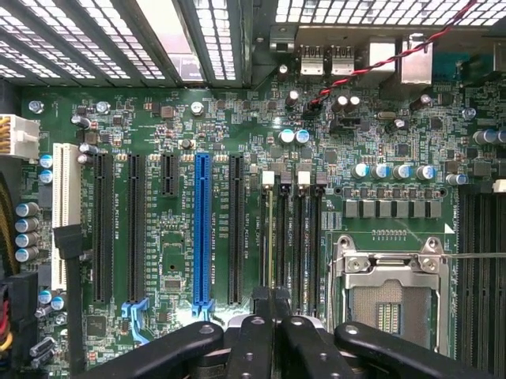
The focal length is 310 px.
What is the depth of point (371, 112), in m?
0.196
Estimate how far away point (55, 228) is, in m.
0.171
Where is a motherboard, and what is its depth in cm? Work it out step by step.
Location: (206, 197)
Edges: (36, 232), (461, 213)
Size in pixels = √((461 − 36)² + (232 − 213)²) = 425 px
Actual size ≈ 26.8 cm
Distance = focal length × actual size / size in pixels = 310 × 26.8 / 425 = 19.5 cm
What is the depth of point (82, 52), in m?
0.148
